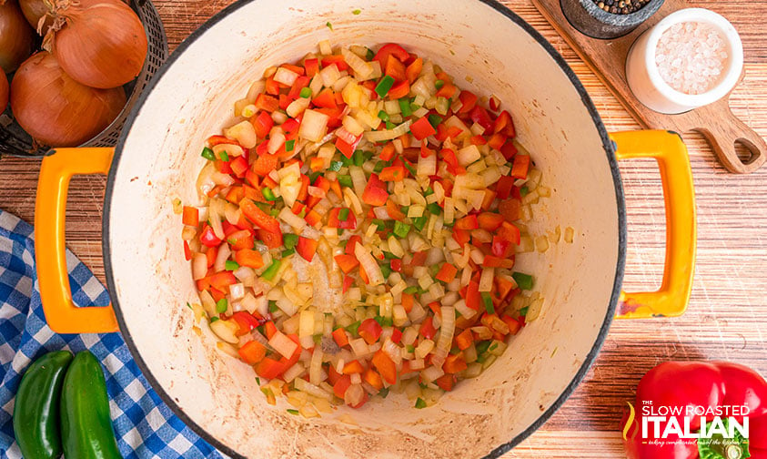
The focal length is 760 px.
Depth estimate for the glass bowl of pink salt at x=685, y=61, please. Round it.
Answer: 47 cm
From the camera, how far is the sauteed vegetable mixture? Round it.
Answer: 49 cm
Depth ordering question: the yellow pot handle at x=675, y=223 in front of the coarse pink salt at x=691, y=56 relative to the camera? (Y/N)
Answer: Y
